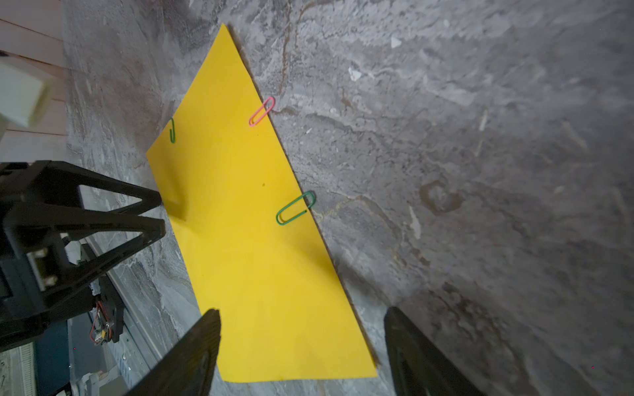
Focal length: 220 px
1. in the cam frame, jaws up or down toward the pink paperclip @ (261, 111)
Up
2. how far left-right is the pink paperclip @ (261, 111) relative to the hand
2.8cm to the left
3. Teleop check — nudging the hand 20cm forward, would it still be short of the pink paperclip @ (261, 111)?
No
